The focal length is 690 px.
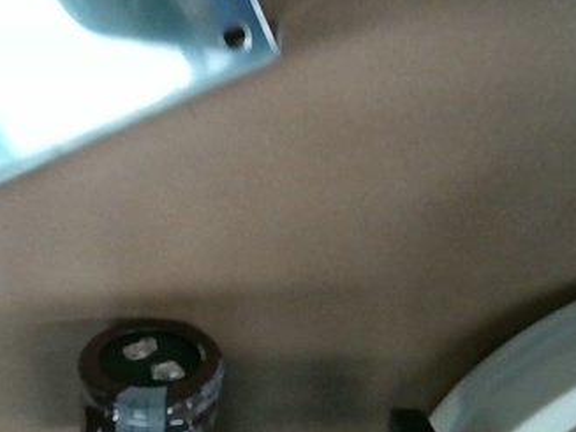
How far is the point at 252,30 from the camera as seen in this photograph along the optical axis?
9.2 cm

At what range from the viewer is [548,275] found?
15.1 cm

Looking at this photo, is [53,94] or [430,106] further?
[430,106]

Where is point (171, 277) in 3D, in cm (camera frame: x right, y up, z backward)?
(-2.6, -1.4, -15.1)

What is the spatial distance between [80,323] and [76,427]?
1.18 inches

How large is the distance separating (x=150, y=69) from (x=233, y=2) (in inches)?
0.59

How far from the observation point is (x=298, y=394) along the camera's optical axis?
0.534 feet

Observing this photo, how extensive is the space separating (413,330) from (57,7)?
103 millimetres

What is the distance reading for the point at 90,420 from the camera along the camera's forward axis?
13.5 cm

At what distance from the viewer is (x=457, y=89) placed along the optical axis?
0.135 meters

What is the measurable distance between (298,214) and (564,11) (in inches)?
2.51

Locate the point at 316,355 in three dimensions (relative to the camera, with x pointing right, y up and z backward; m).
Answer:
(0.006, -0.032, -0.158)

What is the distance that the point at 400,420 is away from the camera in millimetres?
147

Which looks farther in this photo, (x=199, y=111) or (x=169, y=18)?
(x=199, y=111)

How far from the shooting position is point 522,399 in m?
0.140

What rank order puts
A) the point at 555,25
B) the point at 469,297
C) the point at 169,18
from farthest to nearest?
the point at 469,297, the point at 555,25, the point at 169,18

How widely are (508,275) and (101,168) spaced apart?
9.0 cm

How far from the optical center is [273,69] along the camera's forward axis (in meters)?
0.133

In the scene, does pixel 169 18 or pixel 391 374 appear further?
pixel 391 374

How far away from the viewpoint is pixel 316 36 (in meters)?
0.131

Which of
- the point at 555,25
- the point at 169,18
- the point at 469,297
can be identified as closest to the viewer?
the point at 169,18

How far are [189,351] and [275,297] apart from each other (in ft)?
0.074

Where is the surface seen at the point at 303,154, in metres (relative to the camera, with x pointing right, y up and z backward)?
(0.003, 0.013, -0.140)
